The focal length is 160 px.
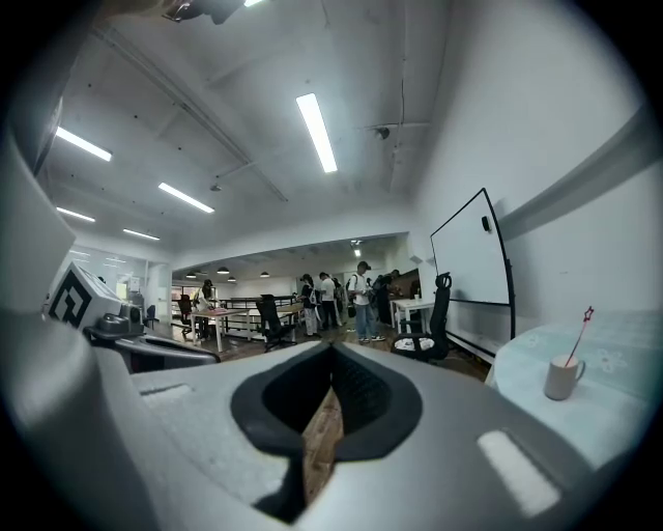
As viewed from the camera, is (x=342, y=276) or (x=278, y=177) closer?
(x=278, y=177)

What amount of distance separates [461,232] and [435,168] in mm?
1150

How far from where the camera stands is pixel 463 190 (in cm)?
132.7

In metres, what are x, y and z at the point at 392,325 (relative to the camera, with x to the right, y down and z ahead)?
(1.623, 1.642, 3.946)

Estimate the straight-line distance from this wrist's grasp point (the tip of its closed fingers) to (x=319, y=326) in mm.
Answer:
4664

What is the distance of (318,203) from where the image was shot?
11.780 ft

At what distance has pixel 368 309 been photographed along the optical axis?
3065mm

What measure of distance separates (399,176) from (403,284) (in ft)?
9.188

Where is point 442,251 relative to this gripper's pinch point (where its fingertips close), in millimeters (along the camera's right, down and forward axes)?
(1438, -221, 1677)

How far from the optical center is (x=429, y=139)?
169.3 cm

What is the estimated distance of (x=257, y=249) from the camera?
3.729 m

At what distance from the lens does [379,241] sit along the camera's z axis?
5249 mm

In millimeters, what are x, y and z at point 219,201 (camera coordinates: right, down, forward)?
(-2976, -1654, 3458)

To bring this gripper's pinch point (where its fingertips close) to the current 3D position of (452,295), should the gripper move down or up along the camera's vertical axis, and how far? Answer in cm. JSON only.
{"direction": "down", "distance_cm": 31.6}

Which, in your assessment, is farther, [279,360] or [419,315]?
[419,315]

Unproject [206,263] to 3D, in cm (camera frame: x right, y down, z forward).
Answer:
(-393.2, -1.6, 416.4)

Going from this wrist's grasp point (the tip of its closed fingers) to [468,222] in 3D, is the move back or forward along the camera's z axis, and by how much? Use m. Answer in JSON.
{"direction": "forward", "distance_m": 1.076}

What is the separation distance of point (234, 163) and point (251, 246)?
202.7 centimetres

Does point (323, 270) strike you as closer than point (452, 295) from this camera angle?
No

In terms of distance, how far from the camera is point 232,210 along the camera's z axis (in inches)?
156.95

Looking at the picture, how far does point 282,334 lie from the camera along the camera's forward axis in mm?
2904

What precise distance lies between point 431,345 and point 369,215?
2.768 metres

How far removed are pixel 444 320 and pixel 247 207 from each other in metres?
4.958

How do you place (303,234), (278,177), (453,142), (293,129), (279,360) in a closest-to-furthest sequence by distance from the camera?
(279,360), (453,142), (293,129), (278,177), (303,234)

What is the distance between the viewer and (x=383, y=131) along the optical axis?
1.590m

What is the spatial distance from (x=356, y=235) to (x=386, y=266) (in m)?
2.300

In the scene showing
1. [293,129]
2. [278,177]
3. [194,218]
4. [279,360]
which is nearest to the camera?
[279,360]
